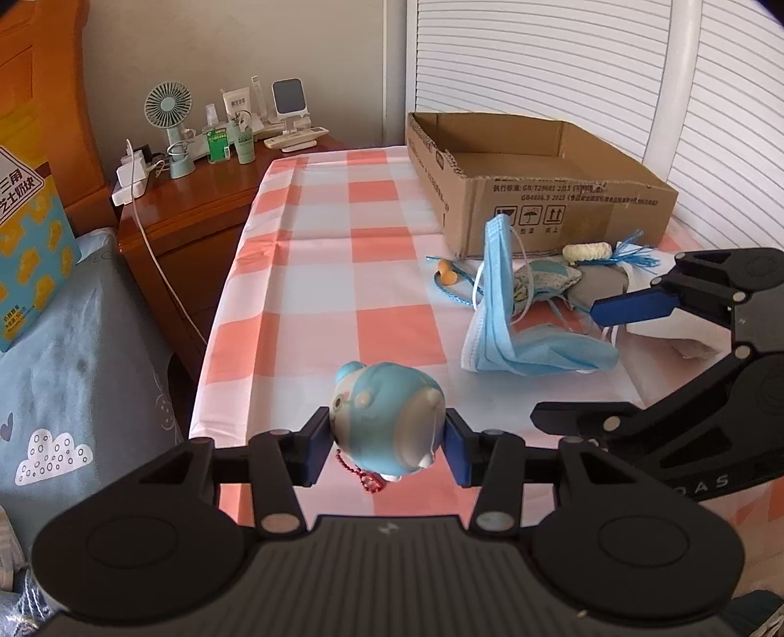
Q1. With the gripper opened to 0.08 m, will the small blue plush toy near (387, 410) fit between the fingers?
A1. Yes.

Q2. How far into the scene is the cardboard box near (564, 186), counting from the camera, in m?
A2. 0.256 m.

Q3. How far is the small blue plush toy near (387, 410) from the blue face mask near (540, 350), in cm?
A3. 10.4 cm.

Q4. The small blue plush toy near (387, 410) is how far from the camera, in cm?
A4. 12.3 cm.

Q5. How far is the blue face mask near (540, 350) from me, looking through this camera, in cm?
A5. 18.5 cm.

